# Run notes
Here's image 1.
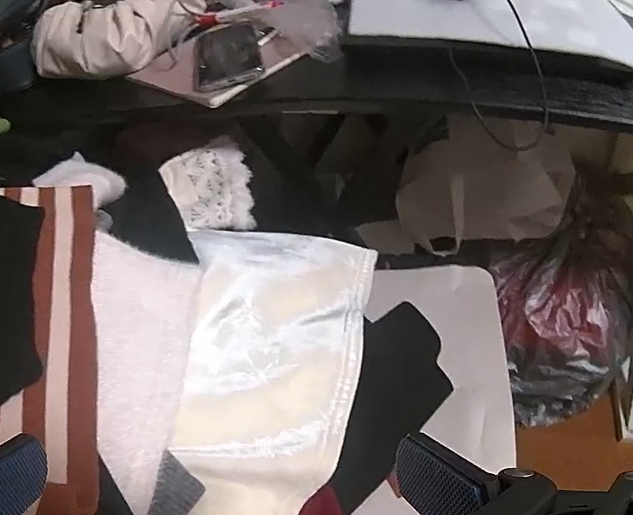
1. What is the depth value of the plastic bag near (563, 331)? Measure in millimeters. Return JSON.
{"answer_mm": 932}
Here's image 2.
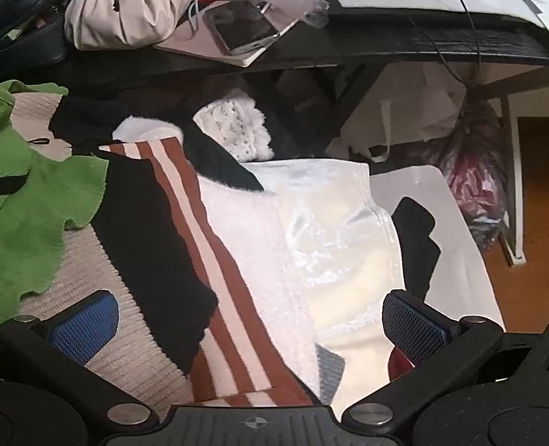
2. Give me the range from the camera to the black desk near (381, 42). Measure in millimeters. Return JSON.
{"answer_mm": 567}
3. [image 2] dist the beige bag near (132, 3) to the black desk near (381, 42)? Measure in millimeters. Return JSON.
{"answer_mm": 378}
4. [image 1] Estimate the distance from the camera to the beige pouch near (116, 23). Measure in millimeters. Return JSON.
{"answer_mm": 619}
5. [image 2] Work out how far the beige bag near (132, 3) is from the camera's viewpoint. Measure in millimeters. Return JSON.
{"answer_mm": 542}
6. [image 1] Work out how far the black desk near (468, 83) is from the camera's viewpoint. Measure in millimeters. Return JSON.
{"answer_mm": 564}
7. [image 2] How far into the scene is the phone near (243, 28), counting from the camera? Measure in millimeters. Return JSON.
{"answer_mm": 587}
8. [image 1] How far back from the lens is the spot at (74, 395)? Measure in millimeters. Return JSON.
{"answer_mm": 335}
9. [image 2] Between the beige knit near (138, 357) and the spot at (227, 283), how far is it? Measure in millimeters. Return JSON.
{"answer_mm": 121}
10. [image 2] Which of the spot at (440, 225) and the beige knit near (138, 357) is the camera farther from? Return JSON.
{"answer": "spot at (440, 225)"}
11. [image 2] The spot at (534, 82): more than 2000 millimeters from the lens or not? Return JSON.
{"answer": false}
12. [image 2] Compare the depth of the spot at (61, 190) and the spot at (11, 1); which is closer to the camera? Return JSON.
{"answer": "spot at (61, 190)"}
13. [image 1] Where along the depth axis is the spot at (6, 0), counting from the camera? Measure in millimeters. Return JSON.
{"answer_mm": 652}
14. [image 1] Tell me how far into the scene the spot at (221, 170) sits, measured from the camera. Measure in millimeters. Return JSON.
{"answer_mm": 674}
